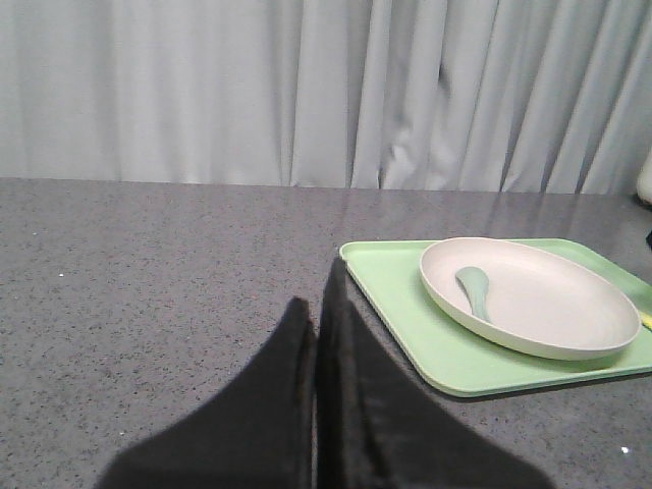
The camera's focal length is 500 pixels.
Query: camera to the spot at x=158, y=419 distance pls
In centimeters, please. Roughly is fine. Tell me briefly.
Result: From the viewpoint of this photo, the spot at x=158, y=419 is 35 centimeters away.
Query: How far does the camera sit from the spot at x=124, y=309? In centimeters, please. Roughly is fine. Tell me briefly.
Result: The spot at x=124, y=309 lies at roughly 46 centimeters from the camera.
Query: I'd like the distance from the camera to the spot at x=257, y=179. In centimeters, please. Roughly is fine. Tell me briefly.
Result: Measured from the camera, the spot at x=257, y=179 is 82 centimeters away.
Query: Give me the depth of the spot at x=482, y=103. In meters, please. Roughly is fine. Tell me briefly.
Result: From the viewpoint of this photo, the spot at x=482, y=103 is 0.88 meters away.
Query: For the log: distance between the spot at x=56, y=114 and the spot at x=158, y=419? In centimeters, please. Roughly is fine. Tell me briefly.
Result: Measured point to point, the spot at x=56, y=114 and the spot at x=158, y=419 are 52 centimeters apart.
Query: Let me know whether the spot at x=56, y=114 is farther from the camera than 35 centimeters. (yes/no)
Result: yes
